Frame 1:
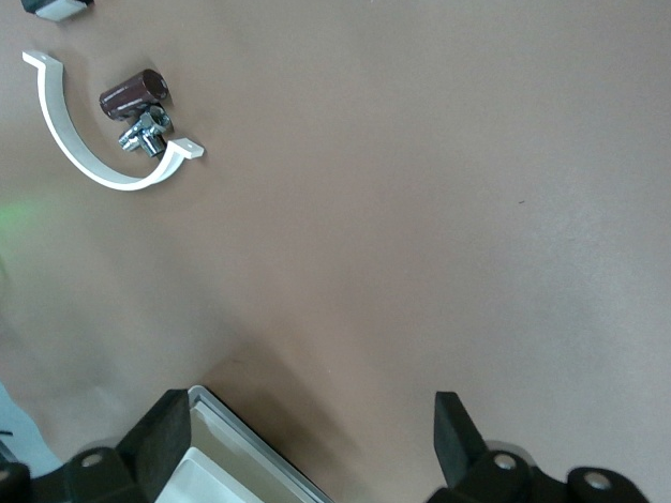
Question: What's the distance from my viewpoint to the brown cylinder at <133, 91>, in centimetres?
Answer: Roughly 38.6 centimetres.

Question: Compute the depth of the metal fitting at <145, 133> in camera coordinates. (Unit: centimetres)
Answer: Roughly 41.2 centimetres.

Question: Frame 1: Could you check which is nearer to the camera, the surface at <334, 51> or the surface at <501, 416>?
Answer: The surface at <334, 51>.

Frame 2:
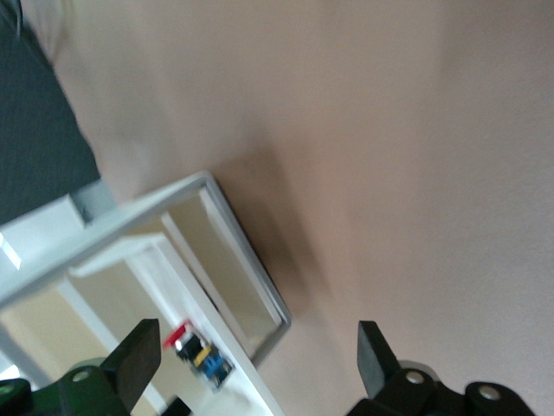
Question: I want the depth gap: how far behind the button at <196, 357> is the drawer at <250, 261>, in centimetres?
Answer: Roughly 14.0 centimetres.

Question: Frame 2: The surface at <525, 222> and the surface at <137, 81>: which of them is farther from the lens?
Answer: The surface at <137, 81>.

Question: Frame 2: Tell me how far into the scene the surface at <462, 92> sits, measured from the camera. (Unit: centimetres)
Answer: Roughly 22.6 centimetres.

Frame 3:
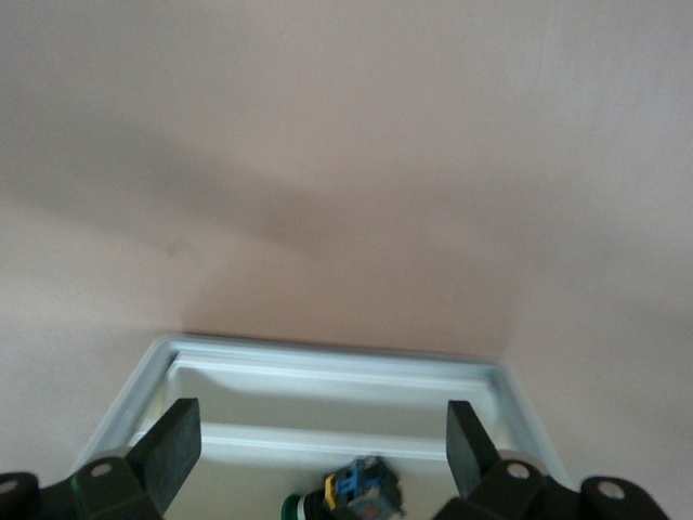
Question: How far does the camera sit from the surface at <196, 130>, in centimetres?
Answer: Roughly 26.7 centimetres.

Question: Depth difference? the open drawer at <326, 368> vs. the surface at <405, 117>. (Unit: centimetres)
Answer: Roughly 7.5 centimetres.

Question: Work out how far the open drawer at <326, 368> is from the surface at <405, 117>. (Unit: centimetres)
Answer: Roughly 19.8 centimetres.

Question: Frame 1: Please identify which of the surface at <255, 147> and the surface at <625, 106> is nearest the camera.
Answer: The surface at <625, 106>.

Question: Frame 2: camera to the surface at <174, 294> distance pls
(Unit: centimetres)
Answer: Roughly 35.1 centimetres.

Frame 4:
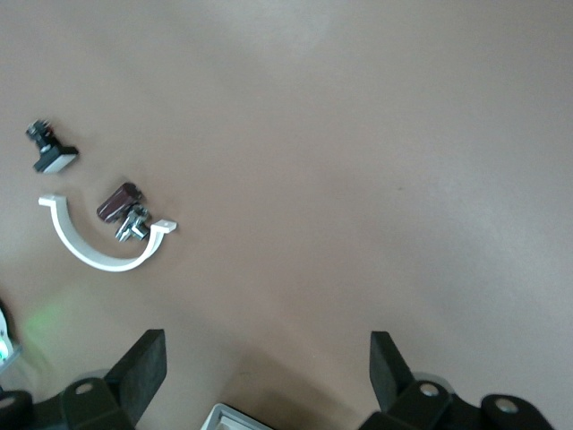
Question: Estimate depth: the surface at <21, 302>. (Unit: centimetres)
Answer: Roughly 58.2 centimetres.

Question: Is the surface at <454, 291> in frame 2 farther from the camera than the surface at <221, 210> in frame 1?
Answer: No.

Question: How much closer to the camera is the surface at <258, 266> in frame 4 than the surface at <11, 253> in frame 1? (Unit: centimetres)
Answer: 7.6 centimetres.

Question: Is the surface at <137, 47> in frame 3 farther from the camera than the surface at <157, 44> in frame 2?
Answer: No.

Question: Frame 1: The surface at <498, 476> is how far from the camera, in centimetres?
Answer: Roughly 9.7 centimetres.

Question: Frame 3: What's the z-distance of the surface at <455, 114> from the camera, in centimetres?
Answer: Roughly 25.9 centimetres.

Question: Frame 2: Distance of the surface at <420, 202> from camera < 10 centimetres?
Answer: No.

